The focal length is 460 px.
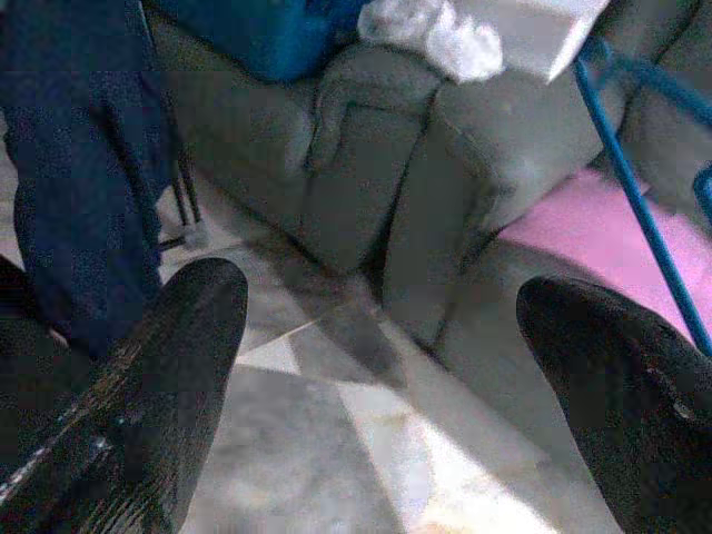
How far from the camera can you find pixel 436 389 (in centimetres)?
97.5

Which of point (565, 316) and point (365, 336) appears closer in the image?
point (565, 316)

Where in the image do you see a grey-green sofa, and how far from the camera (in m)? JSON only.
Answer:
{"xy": [367, 178], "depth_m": 0.891}

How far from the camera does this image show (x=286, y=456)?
81.5cm

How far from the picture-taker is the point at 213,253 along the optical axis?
1.125 metres

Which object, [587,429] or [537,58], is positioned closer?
[587,429]

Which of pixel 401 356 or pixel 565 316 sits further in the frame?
pixel 401 356

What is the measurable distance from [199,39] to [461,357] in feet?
2.805

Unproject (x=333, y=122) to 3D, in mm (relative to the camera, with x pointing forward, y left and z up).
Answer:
(866, 53, 271)

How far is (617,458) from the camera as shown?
7.1 cm

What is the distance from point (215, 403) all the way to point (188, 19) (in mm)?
1071

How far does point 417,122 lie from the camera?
2.527 feet

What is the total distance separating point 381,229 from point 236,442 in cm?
48.8

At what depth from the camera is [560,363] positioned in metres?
0.088

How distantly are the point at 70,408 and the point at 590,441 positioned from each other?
0.264 ft

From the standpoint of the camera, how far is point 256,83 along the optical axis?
907 mm

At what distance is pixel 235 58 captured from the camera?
90.7cm

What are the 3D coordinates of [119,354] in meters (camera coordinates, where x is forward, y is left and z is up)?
(0.064, 0.034, -0.013)
